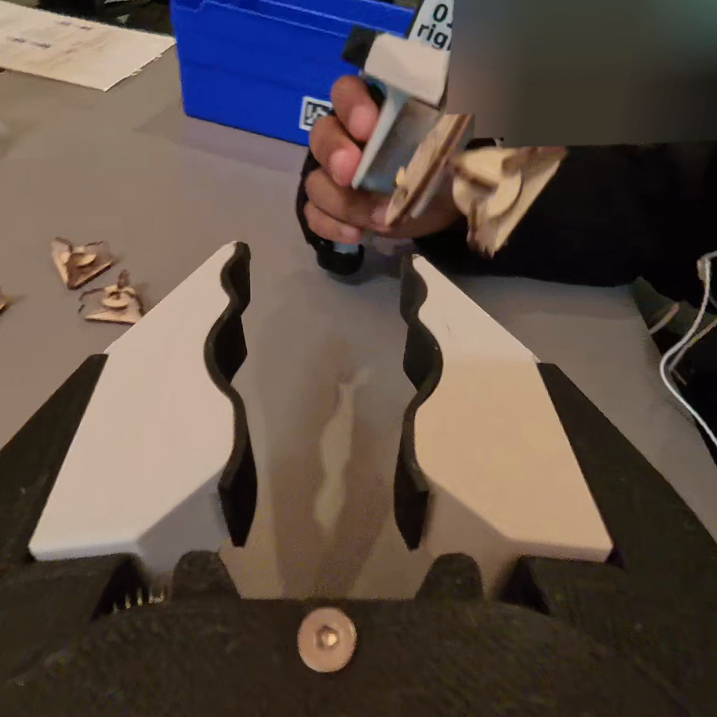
[request] I'm trying to tell which is farther from the camera, pixel <179, 375> or pixel <423, 15>. Tell me briefly.
[reply] As for pixel <179, 375> and pixel <423, 15>, the farther away is pixel <423, 15>.
[request] need distance pixel <559, 327> to pixel <52, 73>
Tell me briefly.
[reply] Pixel <52, 73> lies at a distance from pixel <559, 327> of about 512 millimetres.
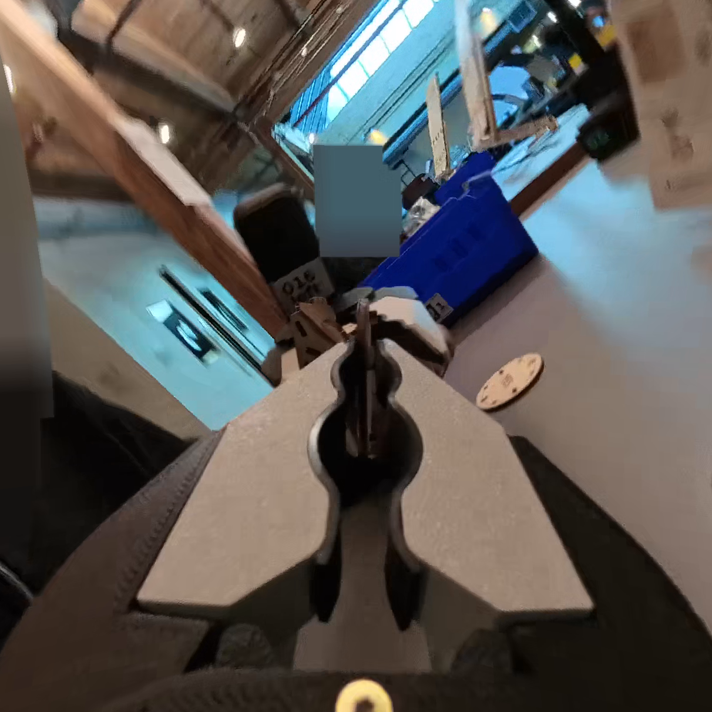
[request] I'm trying to tell which is farther from the camera, pixel <282, 223> or pixel <76, 145>. Tell me briefly.
[reply] As for pixel <282, 223> and pixel <76, 145>, the farther away is pixel <76, 145>.
[request] need distance pixel <100, 599> to pixel <76, 145>
Tell me briefly.
[reply] Pixel <76, 145> lies at a distance from pixel <100, 599> of about 5255 millimetres.
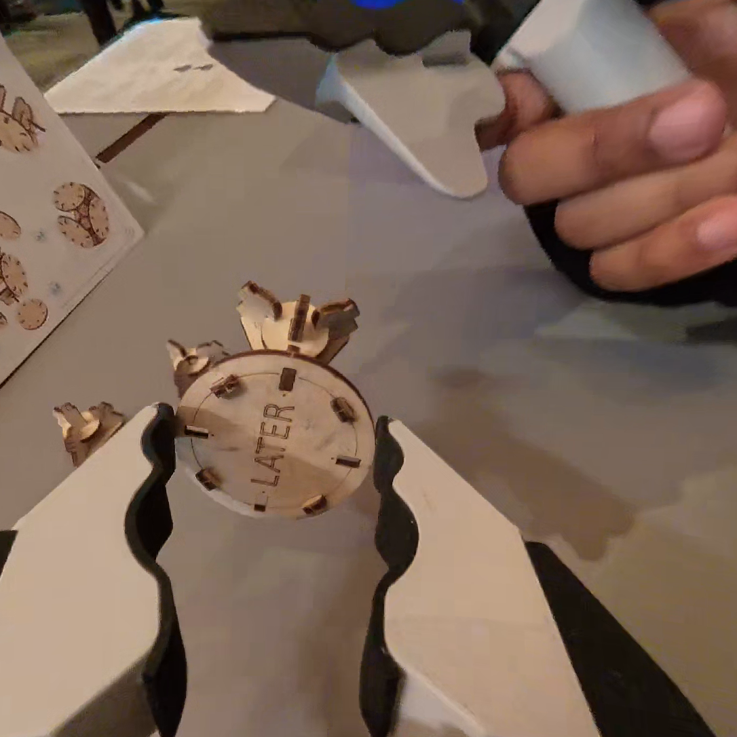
[request] I'm trying to tell which is farther from the camera, pixel <656, 508> or pixel <381, 605>. Tell me briefly.
[reply] As for pixel <656, 508> and pixel <381, 605>, the farther away is pixel <656, 508>.
[request] need distance pixel <381, 605> to pixel <136, 353>
Tell me briefly.
[reply] Pixel <136, 353> lies at a distance from pixel <381, 605> of about 237 millimetres.
